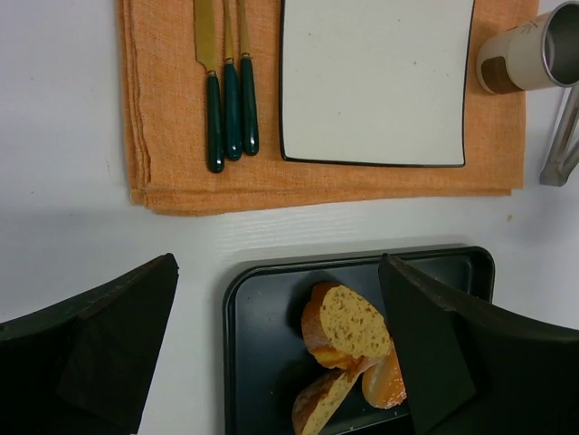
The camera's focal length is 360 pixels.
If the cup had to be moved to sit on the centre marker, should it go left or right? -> Left.
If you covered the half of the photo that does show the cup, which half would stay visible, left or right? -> Left.
